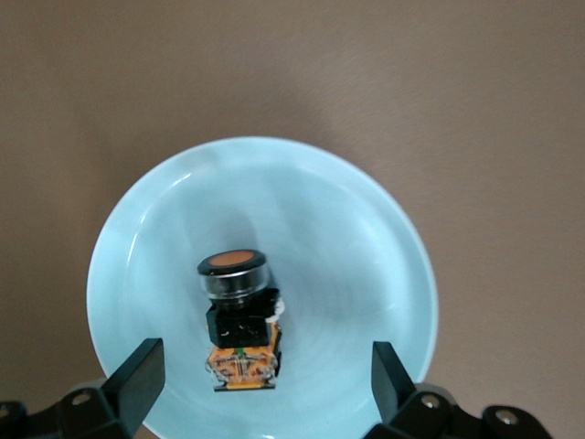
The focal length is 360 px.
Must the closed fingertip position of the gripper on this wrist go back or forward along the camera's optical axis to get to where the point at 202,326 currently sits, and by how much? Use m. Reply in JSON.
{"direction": "forward", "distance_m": 0.039}

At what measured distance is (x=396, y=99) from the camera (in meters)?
0.182

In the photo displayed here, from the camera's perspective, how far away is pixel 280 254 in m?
0.194

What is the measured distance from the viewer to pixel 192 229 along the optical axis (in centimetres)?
19.4

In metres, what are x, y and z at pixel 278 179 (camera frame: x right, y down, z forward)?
(-0.009, -0.021, 0.185)

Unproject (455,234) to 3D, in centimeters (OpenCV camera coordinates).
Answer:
(8.7, 0.7, 19.0)

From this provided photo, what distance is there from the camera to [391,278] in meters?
0.189

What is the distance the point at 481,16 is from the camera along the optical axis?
0.567ft

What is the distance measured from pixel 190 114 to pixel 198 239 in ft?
0.222

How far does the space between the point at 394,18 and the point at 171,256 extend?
171 mm

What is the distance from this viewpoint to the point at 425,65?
0.178 meters

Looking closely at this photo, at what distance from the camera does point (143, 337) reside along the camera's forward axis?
20.5 centimetres

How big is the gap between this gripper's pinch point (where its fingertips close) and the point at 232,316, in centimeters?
2.4

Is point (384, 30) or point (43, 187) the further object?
point (43, 187)

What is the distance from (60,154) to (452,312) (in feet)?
0.779

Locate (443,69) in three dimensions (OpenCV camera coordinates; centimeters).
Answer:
(7.5, -7.6, 17.8)

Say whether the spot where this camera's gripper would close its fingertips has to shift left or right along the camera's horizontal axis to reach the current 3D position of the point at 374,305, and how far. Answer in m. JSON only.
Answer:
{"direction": "right", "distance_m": 0.054}

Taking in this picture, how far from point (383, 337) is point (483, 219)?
8.4cm

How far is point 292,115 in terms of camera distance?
0.187 meters

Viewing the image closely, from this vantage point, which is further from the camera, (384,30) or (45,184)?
(45,184)

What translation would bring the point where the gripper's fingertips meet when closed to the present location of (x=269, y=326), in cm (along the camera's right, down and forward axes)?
(-0.2, -0.8, 0.9)

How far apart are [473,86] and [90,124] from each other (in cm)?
20.5

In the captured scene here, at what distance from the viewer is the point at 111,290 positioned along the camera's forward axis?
19.5 centimetres

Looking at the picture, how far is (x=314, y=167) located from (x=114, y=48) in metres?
0.126
